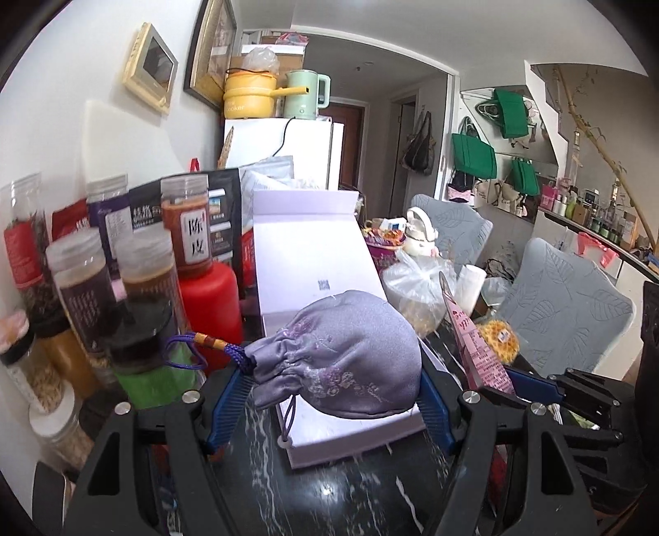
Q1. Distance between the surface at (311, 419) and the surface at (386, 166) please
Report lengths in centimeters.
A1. About 340.1 cm.

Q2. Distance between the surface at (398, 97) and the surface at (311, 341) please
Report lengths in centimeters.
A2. About 335.2 cm.

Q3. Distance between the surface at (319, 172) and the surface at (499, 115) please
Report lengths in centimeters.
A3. About 194.6 cm.

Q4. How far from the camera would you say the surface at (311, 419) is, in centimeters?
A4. Roughly 23.2 cm.

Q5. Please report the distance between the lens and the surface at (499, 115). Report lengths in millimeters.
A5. Roughly 1528 mm from the viewpoint.

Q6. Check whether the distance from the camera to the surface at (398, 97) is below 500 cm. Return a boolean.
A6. true

